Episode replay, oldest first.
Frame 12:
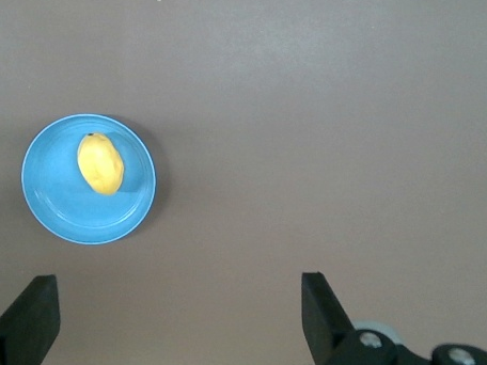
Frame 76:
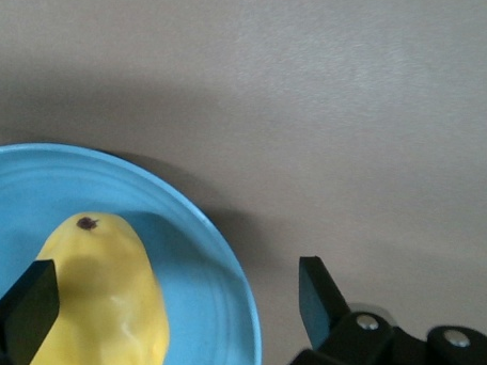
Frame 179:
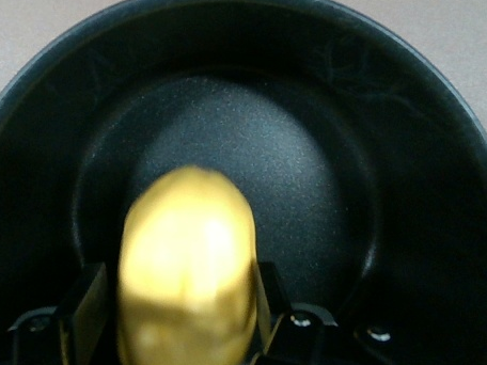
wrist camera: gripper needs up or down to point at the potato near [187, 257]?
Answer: up
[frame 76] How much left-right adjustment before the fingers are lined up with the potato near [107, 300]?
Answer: left by 0.026 m
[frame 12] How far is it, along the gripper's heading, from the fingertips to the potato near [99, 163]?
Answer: 0.393 m
